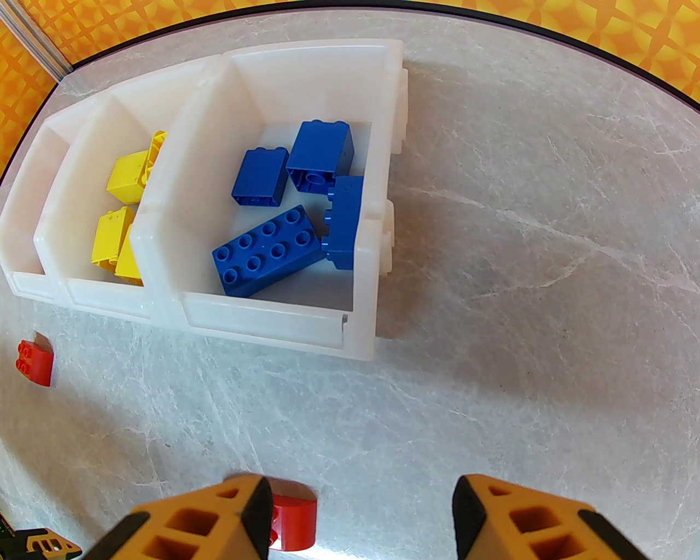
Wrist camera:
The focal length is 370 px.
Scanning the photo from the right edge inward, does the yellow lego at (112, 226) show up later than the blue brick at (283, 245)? Yes.
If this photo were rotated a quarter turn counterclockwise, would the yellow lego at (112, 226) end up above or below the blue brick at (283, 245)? Below.
